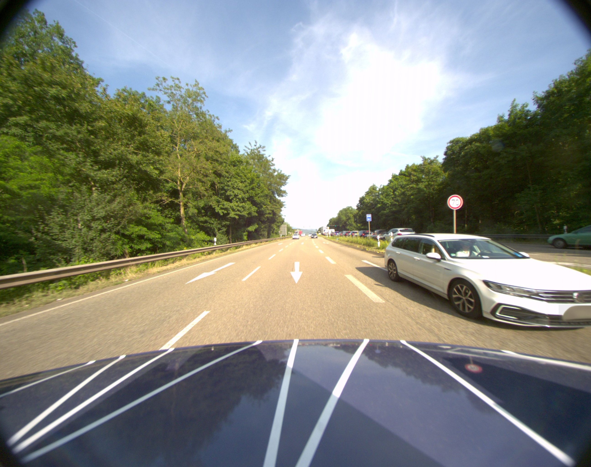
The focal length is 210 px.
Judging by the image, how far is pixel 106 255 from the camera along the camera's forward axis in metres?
9.16

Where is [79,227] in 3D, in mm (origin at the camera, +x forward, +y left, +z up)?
(8501, 8888, 360)

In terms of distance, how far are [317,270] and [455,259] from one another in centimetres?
535

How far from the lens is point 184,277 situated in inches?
331

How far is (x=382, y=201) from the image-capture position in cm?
5262

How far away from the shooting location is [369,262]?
11420 millimetres

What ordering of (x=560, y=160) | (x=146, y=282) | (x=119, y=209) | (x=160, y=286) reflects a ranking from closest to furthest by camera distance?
(x=160, y=286)
(x=146, y=282)
(x=119, y=209)
(x=560, y=160)

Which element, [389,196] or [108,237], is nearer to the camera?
[108,237]

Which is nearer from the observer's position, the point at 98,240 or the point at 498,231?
the point at 98,240

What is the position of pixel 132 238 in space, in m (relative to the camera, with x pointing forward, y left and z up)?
(20.00, 15.79, -0.26)

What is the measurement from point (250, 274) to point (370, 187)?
6469 centimetres

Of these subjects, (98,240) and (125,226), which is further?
(125,226)

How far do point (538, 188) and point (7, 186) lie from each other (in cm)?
3585

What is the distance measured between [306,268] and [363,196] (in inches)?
2553

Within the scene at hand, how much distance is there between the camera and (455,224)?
3469cm

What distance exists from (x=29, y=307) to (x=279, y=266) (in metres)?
7.97

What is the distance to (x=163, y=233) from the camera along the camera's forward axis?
84.1 ft

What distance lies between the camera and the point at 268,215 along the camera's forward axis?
3756cm

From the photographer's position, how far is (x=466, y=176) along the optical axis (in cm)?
2541

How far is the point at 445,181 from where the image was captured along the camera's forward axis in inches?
1355

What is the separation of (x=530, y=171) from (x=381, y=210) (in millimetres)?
36540

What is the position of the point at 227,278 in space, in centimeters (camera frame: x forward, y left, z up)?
(805, 268, -166)

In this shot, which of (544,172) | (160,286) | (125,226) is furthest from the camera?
(544,172)
